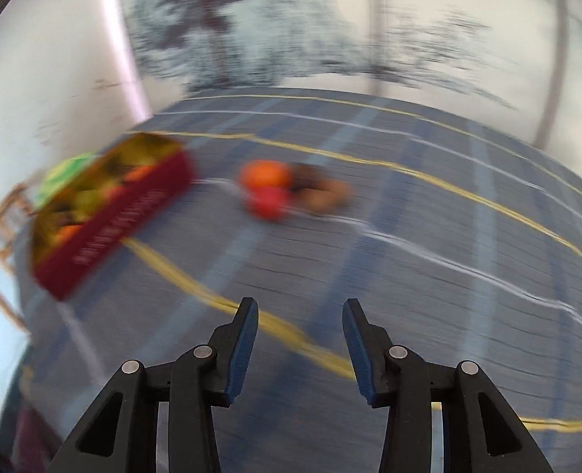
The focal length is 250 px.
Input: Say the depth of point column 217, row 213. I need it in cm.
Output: 23.7 cm
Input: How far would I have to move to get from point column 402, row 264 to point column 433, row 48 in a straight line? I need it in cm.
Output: 59.2 cm
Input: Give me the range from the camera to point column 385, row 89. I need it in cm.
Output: 55.3 cm
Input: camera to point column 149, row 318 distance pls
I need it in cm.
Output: 16.4 cm
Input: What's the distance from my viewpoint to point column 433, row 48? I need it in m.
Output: 0.402 m
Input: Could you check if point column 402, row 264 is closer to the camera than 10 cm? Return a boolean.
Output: false
